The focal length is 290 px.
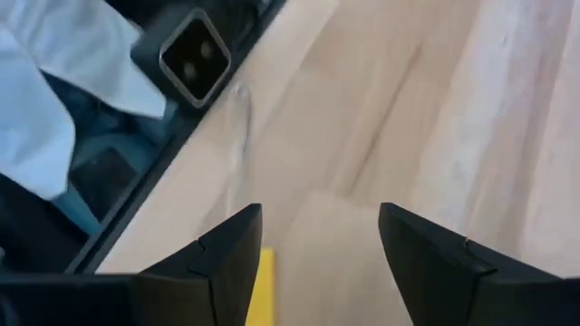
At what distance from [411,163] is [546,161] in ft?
0.19

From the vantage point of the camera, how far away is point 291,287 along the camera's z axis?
0.444ft

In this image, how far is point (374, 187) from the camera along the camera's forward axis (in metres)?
0.15

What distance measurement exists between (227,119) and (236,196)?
0.192 ft

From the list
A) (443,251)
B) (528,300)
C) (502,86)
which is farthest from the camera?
(502,86)

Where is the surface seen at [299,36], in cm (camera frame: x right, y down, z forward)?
(0.5, -9.6, 21.8)

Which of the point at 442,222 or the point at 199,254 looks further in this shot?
the point at 442,222

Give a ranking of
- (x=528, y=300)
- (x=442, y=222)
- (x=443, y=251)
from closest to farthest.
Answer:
(x=528, y=300)
(x=443, y=251)
(x=442, y=222)

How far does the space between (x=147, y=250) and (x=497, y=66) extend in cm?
22.3

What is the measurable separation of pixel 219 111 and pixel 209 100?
10 mm

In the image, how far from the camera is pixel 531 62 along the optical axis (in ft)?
0.52

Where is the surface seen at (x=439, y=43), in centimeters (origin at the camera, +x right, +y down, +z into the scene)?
(9.1, -7.5, 18.1)

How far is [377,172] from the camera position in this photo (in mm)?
151

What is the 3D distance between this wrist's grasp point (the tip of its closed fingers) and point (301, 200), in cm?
4.6

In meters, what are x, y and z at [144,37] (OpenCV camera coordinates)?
(-0.085, -0.073, 0.167)

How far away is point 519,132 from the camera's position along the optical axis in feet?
0.47

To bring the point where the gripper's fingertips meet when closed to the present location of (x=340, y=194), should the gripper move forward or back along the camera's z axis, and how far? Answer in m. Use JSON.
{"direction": "forward", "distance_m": 0.042}

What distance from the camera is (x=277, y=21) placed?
23.4 cm

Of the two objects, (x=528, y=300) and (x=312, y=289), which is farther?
(x=312, y=289)

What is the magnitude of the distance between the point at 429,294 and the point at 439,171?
8.4 cm

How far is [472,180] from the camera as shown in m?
0.14

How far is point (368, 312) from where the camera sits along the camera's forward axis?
0.402 feet

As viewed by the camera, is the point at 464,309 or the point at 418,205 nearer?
the point at 464,309

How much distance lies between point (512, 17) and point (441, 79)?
0.204 ft

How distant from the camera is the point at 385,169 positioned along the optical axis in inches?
5.94

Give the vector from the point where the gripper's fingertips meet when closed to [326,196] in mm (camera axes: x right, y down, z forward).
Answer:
(7, -2, 43)

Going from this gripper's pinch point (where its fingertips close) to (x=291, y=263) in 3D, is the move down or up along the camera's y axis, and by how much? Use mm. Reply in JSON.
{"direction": "down", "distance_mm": 29}
